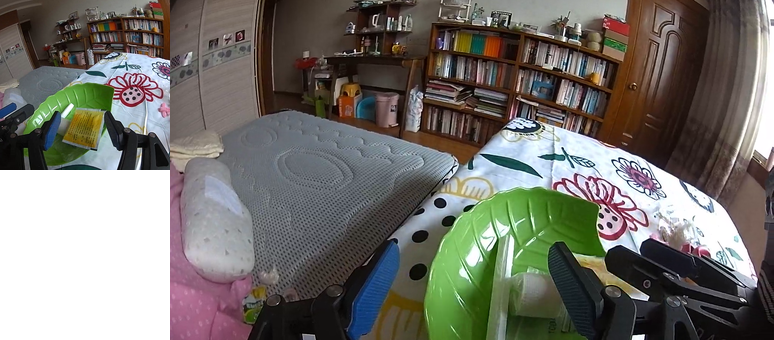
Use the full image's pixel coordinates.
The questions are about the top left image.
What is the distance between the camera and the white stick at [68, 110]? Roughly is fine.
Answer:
23 cm
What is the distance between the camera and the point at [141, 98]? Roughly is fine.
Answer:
21 cm
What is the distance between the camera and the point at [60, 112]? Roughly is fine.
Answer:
24 cm
